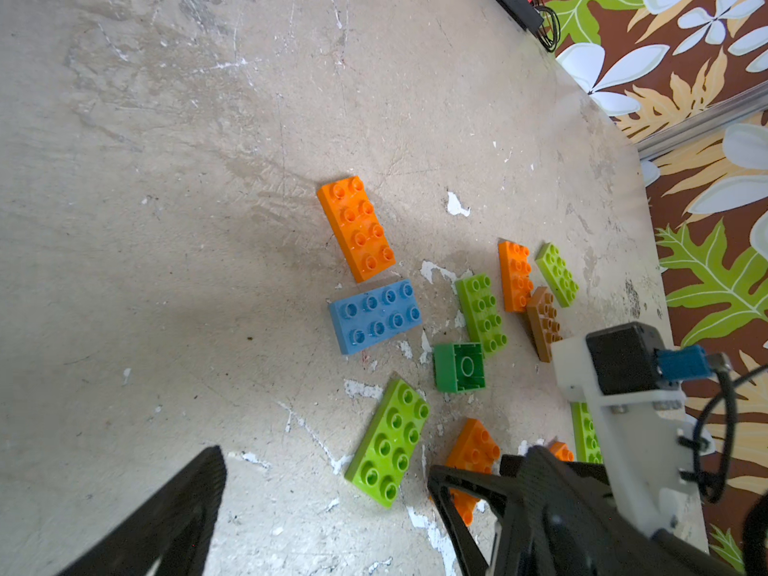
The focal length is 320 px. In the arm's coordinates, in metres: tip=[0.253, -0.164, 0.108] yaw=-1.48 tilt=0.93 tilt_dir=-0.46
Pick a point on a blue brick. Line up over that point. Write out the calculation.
Blue brick: at (375, 317)
Going straight down, the gripper lands at: (274, 429)
Gap right in the picture ≈ 0.057 m
Gap up in the picture ≈ 0.060 m
Picture right, in the arm's axes = (cos(yaw), sin(yaw)) = (cos(-1.48), sin(-1.48)) = (0.091, -0.996)
Picture up, in the arm's axes = (-sin(yaw), cos(yaw)) = (0.996, 0.091)
Move = gap right × picture right + gap up × picture up = 0.057 × (0.091, -0.996) + 0.060 × (0.996, 0.091) = (0.065, -0.051) m
New position = tip + move = (0.253, -0.164) + (0.065, -0.051) = (0.318, -0.215) m
Distance to move = √(0.065² + (-0.051)²) = 0.083 m
Lined up already (within 0.02 m)? 0.083 ≥ 0.02, so no
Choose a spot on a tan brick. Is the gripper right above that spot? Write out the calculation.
Tan brick: at (544, 321)
Going straight down, the gripper lands at: (274, 429)
Gap right in the picture ≈ 0.239 m
Gap up in the picture ≈ 0.073 m
Picture right, in the arm's axes = (cos(yaw), sin(yaw)) = (cos(-1.48), sin(-1.48)) = (0.091, -0.996)
Picture up, in the arm's axes = (-sin(yaw), cos(yaw)) = (0.996, 0.091)
Move = gap right × picture right + gap up × picture up = 0.239 × (0.091, -0.996) + 0.073 × (0.996, 0.091) = (0.094, -0.231) m
New position = tip + move = (0.253, -0.164) + (0.094, -0.231) = (0.347, -0.395) m
Distance to move = √(0.094² + (-0.231)²) = 0.249 m
Lined up (within 0.02 m)? 0.249 ≥ 0.02, so no
